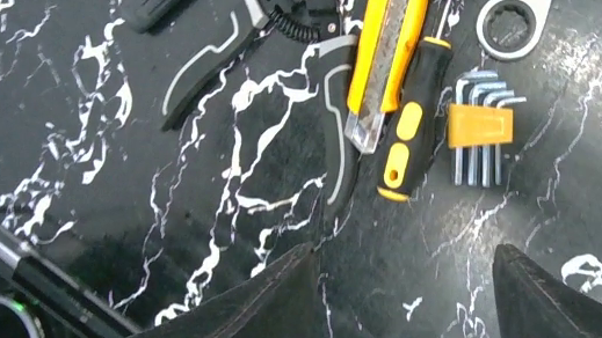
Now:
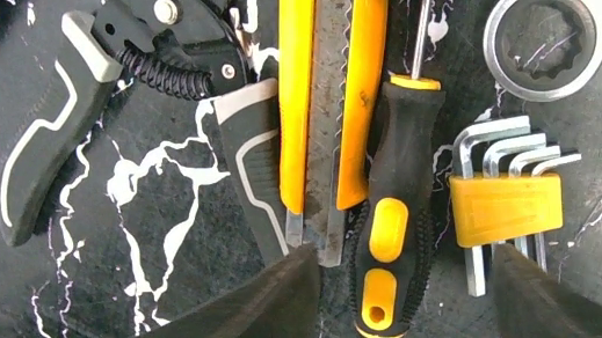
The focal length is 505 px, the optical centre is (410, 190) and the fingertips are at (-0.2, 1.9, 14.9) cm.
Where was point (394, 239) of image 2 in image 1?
[411, 125]
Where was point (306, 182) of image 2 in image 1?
[364, 95]
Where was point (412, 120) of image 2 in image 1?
[434, 59]
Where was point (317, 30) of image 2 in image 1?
[388, 7]
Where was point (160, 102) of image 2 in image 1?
[283, 46]
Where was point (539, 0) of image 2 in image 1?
[509, 5]
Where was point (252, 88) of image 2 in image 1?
[343, 37]
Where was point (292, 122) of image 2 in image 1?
[364, 56]
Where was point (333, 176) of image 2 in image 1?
[381, 93]
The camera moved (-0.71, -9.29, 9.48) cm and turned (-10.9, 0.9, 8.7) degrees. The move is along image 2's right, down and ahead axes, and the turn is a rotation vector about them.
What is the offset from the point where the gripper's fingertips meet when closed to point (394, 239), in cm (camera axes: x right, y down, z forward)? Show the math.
Same point in image 1: (411, 125)
Lens distortion: small
With the camera's turn undone = (411, 125) rotated by (10.9, -0.9, -8.7) degrees = (385, 25)
Disparity in y = 25 - 239 = -214 px
Pixels from centre = 25 - 190 = -165 px
Depth = (focal length * move down - pixels from centre * move ahead) / disparity = (505 * (-9.29) - (-165) * 9.48) / (-214) = (-4691.45 - (-1564.2)) / (-214) = -3127.25 / (-214) = 14.6 cm
Right of the camera = (x - centre x) * depth / focal length = (394 - 410) * 14.6 / 505 = -0.5 cm
Down from the camera = (y - centre y) * depth / focal length = (239 - 190) * 14.6 / 505 = 1.4 cm
Offset = (right, down, depth) - fingertips = (-0.5, 1.4, 14.6) - (-0.2, 1.9, 14.9) = (-0.3, -0.5, -0.3) cm
Would closing now pinch that exact spot? yes
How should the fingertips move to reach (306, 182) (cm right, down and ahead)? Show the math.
Same point in image 1: (364, 95)
Lens distortion: small
With the camera's turn undone = (364, 95) rotated by (10.9, -0.9, -8.7) degrees = (331, 0)
Disparity in y = 0 - 182 = -182 px
Pixels from centre = 0 - 190 = -190 px
Depth = (focal length * move down - pixels from centre * move ahead) / disparity = (505 * (-9.29) - (-190) * 9.48) / (-182) = (-4691.45 - (-1801.2)) / (-182) = -2890.25 / (-182) = 15.9 cm
Right of the camera = (x - centre x) * depth / focal length = (306 - 410) * 15.9 / 505 = -3.3 cm
Down from the camera = (y - centre y) * depth / focal length = (182 - 190) * 15.9 / 505 = -0.3 cm
Offset = (right, down, depth) - fingertips = (-3.3, -0.3, 15.9) - (-0.2, 1.9, 14.9) = (-3.1, -2.2, 1.0) cm
Would closing now pinch that exact spot? no
